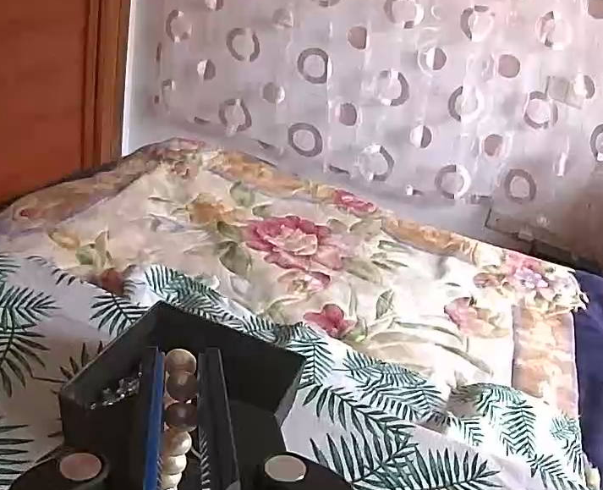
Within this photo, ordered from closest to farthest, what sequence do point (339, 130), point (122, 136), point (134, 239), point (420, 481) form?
point (420, 481) → point (134, 239) → point (339, 130) → point (122, 136)

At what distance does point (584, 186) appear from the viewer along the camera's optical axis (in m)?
1.881

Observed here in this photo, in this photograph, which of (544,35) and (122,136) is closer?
(544,35)

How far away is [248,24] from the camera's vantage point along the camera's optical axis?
205.2 cm

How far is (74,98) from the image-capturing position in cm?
127.2

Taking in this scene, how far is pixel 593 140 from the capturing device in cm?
180.4

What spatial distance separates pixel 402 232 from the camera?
1.411m

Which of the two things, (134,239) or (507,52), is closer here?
(134,239)

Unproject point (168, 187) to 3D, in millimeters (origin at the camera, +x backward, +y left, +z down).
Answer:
(-1309, 340, -149)

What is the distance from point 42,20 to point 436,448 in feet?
3.949

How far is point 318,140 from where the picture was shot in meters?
2.180

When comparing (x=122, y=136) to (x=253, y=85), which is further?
(x=122, y=136)

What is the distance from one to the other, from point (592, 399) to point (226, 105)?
1855 millimetres

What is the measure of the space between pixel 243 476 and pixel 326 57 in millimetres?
2101

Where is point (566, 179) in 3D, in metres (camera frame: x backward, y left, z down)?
(-1.900, -1.083, -0.248)

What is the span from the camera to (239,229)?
4.076ft

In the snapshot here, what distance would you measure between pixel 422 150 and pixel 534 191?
500 mm

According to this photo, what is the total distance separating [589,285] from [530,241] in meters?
0.753

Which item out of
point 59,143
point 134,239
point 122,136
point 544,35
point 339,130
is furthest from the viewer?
point 122,136

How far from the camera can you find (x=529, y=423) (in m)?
0.806

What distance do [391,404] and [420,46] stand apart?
1525mm

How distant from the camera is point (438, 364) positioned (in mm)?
936

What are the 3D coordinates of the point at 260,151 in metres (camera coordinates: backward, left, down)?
(-2.271, 0.177, -0.412)
